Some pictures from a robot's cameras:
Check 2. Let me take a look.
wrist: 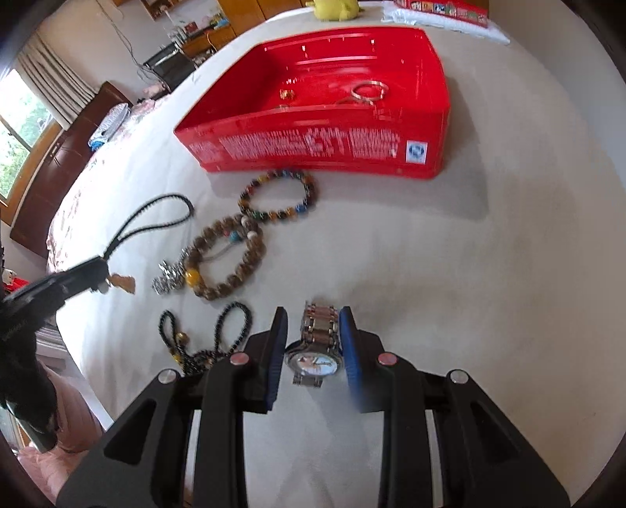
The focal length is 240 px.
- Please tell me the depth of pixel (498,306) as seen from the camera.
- 12.3 cm
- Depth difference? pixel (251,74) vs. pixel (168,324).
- 8.4 cm
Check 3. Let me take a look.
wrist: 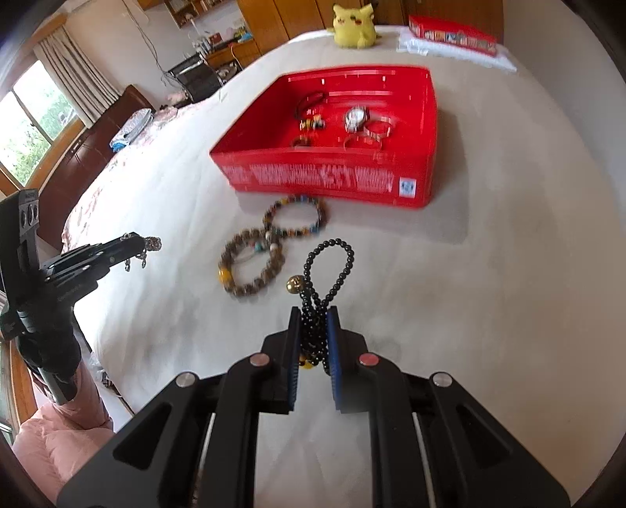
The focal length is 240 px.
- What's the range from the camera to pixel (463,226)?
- 19.7 cm
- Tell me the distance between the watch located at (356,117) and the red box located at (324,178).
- 14.4 cm
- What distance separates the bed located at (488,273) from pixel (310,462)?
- 22.0 cm
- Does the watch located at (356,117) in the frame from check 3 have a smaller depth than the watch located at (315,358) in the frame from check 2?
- no
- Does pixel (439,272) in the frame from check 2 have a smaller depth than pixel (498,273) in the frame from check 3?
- yes
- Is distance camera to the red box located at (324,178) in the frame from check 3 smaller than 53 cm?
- yes
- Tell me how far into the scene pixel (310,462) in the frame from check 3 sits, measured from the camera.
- 13.9 cm
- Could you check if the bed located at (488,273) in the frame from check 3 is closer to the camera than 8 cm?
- no
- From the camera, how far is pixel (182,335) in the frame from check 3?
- 22.2 cm
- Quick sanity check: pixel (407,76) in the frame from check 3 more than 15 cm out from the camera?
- yes
